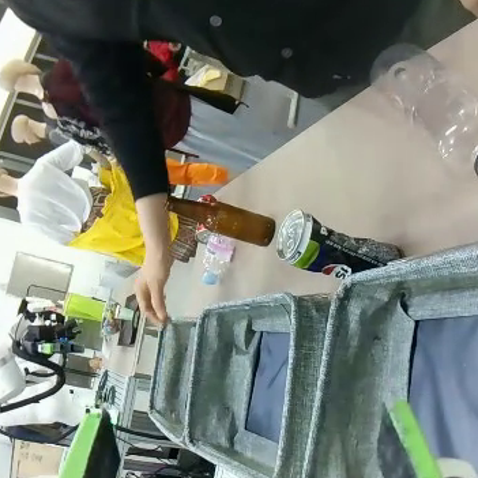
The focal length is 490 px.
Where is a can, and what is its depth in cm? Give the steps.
Position in the image: (309, 245)
Edges: (328, 274), (343, 234)
Size in pixels = √((343 − 328)² + (274 − 234)²) = 43 px
True size ≈ 4.4 cm
Depth = focal length × true size ÷ size in pixels = 490 × 4.4 ÷ 43 = 50.1 cm
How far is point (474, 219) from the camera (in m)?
0.42
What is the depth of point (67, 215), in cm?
250.0
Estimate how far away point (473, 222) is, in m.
0.42
